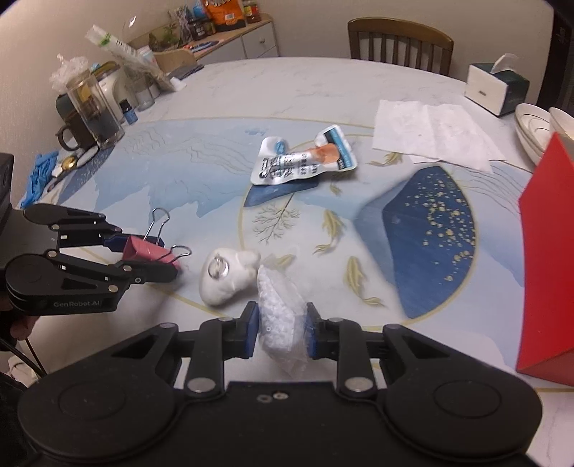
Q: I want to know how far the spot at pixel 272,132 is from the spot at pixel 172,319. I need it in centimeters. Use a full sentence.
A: The distance separating the spot at pixel 272,132 and the spot at pixel 172,319 is roughly 27.8 centimetres.
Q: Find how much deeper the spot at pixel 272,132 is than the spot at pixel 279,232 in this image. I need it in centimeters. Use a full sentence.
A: The distance from the camera to the spot at pixel 272,132 minus the distance to the spot at pixel 279,232 comes out to 10.0 centimetres.
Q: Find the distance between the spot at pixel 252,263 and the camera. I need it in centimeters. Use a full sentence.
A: The spot at pixel 252,263 lies at roughly 21.7 centimetres from the camera.
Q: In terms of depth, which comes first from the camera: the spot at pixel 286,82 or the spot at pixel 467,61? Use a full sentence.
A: The nearer to the camera, of the spot at pixel 286,82 and the spot at pixel 467,61, is the spot at pixel 286,82.
